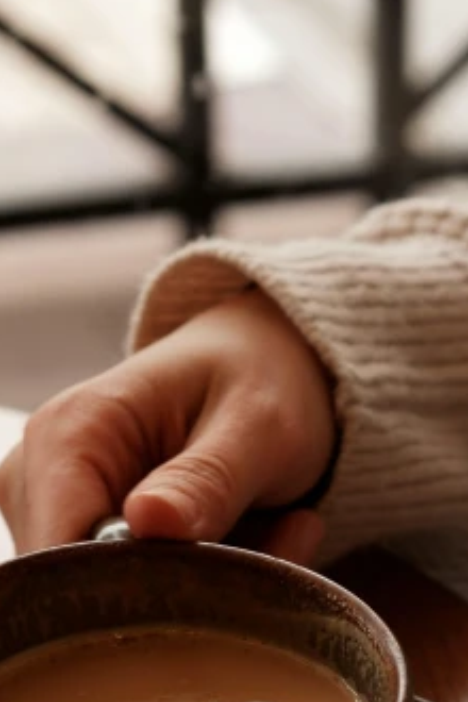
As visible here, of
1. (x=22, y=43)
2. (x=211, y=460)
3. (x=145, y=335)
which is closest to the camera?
(x=211, y=460)

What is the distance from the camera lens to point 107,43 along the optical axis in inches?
98.1

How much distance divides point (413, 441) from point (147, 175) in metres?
1.70

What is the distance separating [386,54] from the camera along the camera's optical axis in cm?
233

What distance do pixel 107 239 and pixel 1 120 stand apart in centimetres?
24

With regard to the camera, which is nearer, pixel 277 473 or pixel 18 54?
pixel 277 473

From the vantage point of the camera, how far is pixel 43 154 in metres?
2.55

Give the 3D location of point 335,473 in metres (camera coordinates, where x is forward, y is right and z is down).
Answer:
(0.69, 0.04, 0.04)

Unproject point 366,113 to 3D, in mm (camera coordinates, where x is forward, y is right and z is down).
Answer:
(2426, 168, -299)

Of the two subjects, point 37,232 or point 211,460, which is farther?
point 37,232

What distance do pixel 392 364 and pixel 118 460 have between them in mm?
120

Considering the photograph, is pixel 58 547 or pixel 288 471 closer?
pixel 58 547

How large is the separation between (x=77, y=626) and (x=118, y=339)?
0.91 feet

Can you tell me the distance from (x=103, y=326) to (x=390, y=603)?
1.58 metres

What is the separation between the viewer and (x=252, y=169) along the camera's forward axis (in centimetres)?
237

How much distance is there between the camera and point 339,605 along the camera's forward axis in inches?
19.9

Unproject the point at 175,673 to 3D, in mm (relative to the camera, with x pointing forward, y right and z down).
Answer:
(525, -16, 90)

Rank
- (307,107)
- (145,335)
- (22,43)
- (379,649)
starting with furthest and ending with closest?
1. (307,107)
2. (22,43)
3. (145,335)
4. (379,649)

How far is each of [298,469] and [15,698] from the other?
0.66ft

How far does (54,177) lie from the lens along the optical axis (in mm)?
2464

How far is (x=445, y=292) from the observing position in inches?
29.2

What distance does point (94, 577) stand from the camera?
53 cm

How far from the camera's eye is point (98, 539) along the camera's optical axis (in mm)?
562
